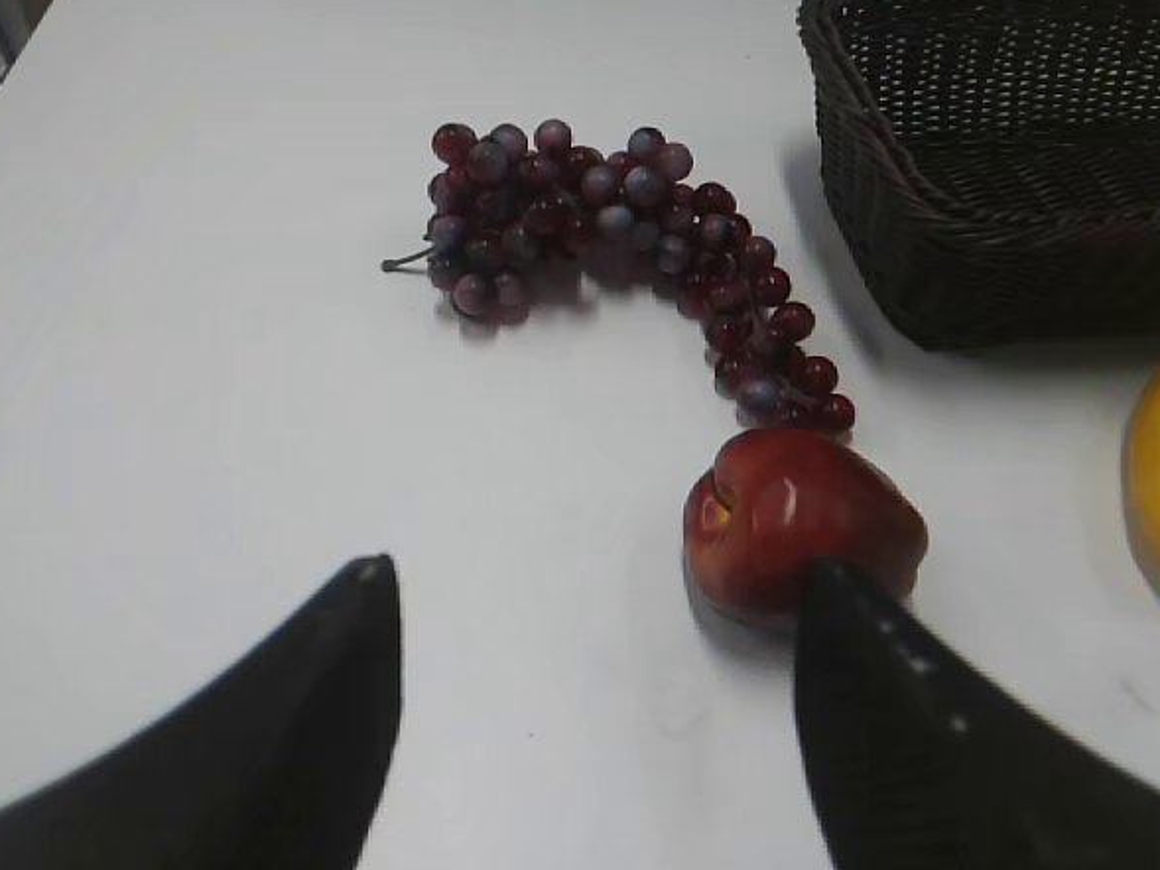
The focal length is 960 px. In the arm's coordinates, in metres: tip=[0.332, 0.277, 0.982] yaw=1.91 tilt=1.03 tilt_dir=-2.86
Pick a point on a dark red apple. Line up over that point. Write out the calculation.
Dark red apple: pixel (804, 518)
Going straight down, the gripper lands: below the image
Error right in the image ≈ 0.088 m
Error up in the image ≈ 0.115 m
Image right, in the arm's axes = (cos(yaw), sin(yaw)) = (cos(1.91), sin(1.91)) = (-0.333, 0.943)
Image up, in the arm's axes = (-sin(yaw), cos(yaw)) = (-0.943, -0.333)
Move = error right × image right + error up × image up = 0.088 × (-0.333, 0.943) + 0.115 × (-0.943, -0.333) = (-0.138, 0.045) m
Goal = tip + move = (0.332, 0.277) + (-0.138, 0.045) = (0.194, 0.322) m
Distance to move = √((-0.138)² + 0.045²) = 0.145 m
Lined up already (within 0.02 m)? 0.145 ≥ 0.02, so no
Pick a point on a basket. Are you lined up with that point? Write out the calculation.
Basket: pixel (1021, 221)
Going straight down, the gripper lands: below the image
Error right in the image ≈ 0.179 m
Error up in the image ≈ 0.233 m
Image right, in the arm's axes = (cos(yaw), sin(yaw)) = (cos(1.91), sin(1.91)) = (-0.333, 0.943)
Image up, in the arm's axes = (-sin(yaw), cos(yaw)) = (-0.943, -0.333)
Move = error right × image right + error up × image up = 0.179 × (-0.333, 0.943) + 0.233 × (-0.943, -0.333) = (-0.279, 0.091) m
Goal = tip + move = (0.332, 0.277) + (-0.279, 0.091) = (0.053, 0.368) m
Distance to move = √((-0.279)² + 0.091²) = 0.293 m
Lined up (within 0.02 m)? 0.293 ≥ 0.02, so no
